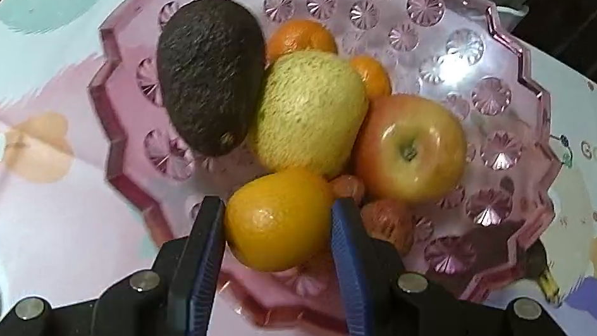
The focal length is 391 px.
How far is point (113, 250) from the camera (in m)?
0.198
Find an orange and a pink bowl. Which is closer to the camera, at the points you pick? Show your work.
Orange: at (278, 220), depth ≈ 11.0 cm
Pink bowl: at (520, 87), depth ≈ 23.4 cm
Depths: 11.0 < 23.4
Closer to the camera: orange
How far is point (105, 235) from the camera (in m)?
0.202
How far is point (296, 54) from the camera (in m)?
0.203
